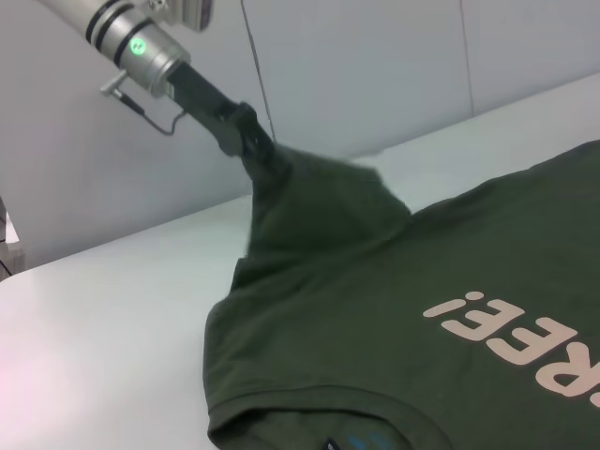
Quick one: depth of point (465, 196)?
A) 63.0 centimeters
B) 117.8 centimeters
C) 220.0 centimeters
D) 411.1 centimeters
A
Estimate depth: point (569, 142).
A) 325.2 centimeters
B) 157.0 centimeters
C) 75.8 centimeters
C
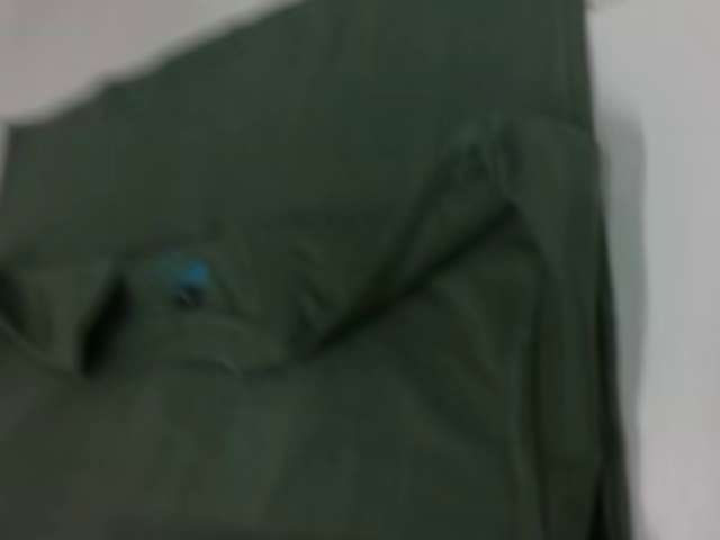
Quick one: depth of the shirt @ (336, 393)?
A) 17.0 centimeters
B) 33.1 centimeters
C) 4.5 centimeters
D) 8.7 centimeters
B
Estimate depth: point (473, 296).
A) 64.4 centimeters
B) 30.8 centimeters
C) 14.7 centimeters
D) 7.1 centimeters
B
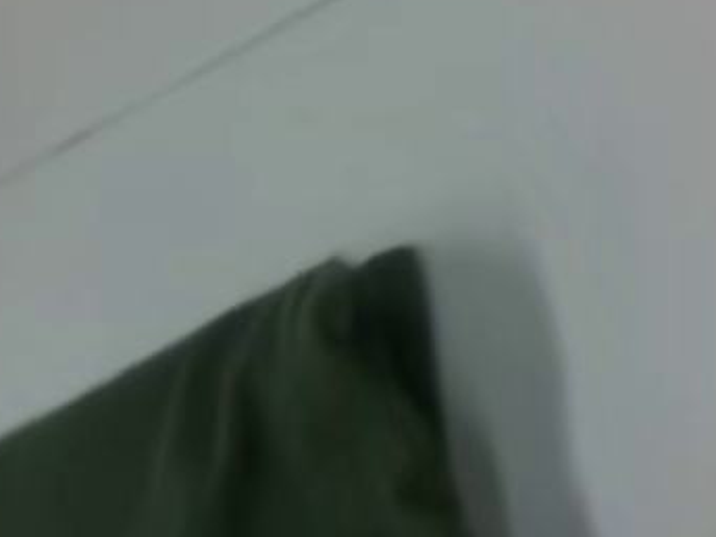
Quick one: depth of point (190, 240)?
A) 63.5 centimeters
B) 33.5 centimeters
B
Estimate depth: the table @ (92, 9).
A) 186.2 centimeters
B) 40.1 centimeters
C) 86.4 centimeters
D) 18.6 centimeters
B
